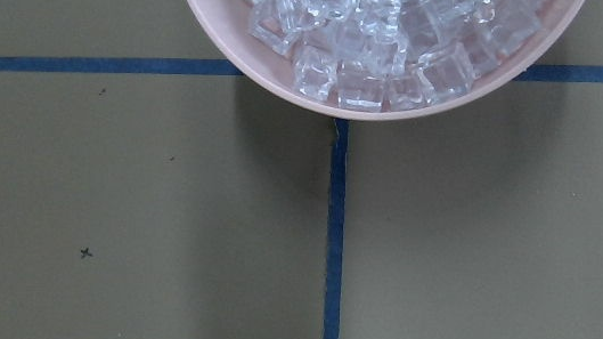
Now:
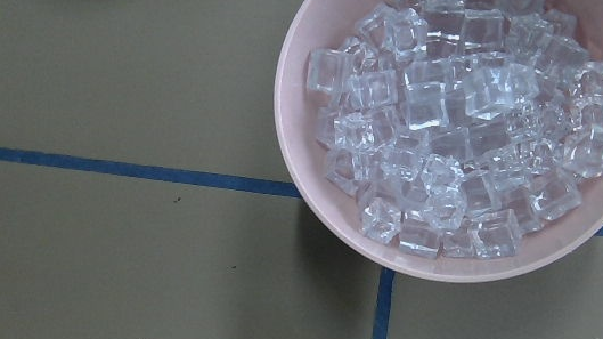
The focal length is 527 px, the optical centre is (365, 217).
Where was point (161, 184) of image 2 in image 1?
[82, 76]
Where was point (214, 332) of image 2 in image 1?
[159, 231]
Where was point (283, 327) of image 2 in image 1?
[231, 217]
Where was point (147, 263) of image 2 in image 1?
[78, 164]
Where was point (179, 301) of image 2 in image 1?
[117, 202]
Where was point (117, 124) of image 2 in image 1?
[27, 15]
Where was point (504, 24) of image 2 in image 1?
out of view
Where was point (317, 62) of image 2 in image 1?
out of view
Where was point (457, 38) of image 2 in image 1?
out of view
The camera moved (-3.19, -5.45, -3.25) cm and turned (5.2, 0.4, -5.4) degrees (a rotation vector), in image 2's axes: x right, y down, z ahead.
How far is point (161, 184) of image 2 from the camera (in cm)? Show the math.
Match in image 1: (82, 76)
Lens distortion: small
Without the rotation = (82, 76) rotated by (-5.2, -0.4, 5.4) degrees = (96, 100)
Shift in y = 100 − 184 = -84 px
Pixels from centre = 100 − 217 = -117 px
Depth = (focal length × move down − pixels from centre × move ahead) ÷ shift = (527 × (-5.45) − (-117) × (-3.25)) ÷ (-84) = (-2872.15 − 380.25) ÷ (-84) = -3252.4 ÷ (-84) = 38.7 cm
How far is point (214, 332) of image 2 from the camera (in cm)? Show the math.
Match in image 1: (159, 231)
Lens distortion: small
Without the rotation = (159, 231) rotated by (-5.2, -0.4, 5.4) degrees = (151, 259)
Shift in y = 259 − 332 = -73 px
Pixels from centre = 259 − 217 = 42 px
Depth = (focal length × move down − pixels from centre × move ahead) ÷ shift = (527 × (-5.45) − 42 × (-3.25)) ÷ (-73) = (-2872.15 − (-136.5)) ÷ (-73) = -2735.65 ÷ (-73) = 37.5 cm
